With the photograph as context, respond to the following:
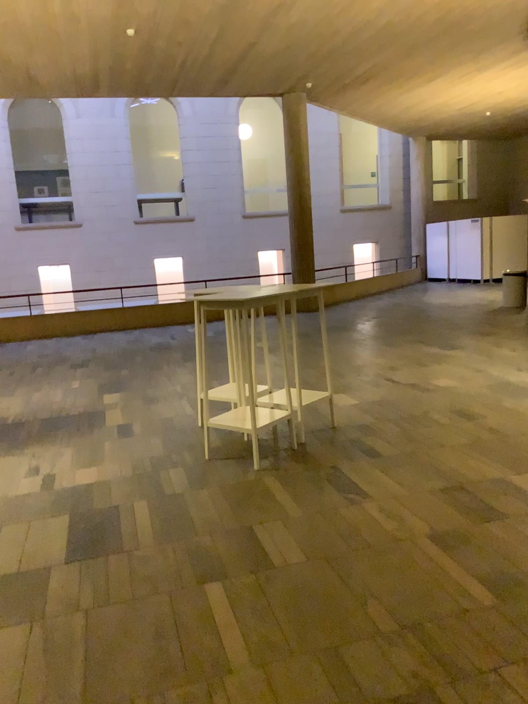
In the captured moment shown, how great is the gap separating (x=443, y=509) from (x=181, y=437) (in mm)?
2245

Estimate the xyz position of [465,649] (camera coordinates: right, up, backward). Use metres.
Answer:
(0.73, -1.10, -2.10)

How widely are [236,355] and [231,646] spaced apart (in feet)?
7.97

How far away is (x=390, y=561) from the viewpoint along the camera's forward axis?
271 cm

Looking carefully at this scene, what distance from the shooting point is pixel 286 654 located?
2127mm

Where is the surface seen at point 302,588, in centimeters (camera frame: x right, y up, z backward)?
(17, -106, -254)

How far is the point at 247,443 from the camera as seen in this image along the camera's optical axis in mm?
4383

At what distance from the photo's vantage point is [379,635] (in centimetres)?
220

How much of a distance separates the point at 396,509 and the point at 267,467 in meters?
1.03

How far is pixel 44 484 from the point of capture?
13.0ft

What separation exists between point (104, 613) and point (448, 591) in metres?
1.45

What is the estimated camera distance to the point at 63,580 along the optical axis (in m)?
2.74

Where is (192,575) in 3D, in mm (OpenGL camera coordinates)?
(-327, -1071, -2709)

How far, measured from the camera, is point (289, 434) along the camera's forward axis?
447cm

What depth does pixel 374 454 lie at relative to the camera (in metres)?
4.08

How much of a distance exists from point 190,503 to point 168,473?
0.56 m

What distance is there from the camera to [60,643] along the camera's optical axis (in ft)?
7.48
